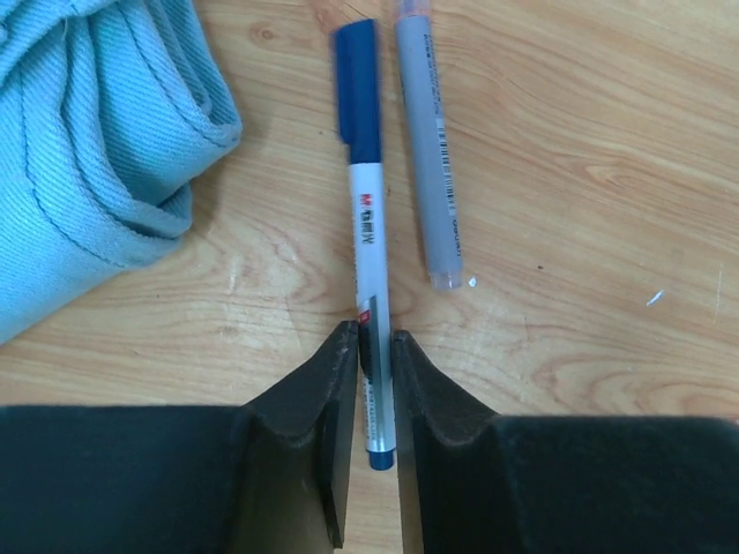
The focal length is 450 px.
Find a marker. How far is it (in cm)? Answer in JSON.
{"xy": [355, 40], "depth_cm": 13.1}
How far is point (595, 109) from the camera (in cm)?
14.4
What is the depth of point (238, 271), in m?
0.148
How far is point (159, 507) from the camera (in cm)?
3.0
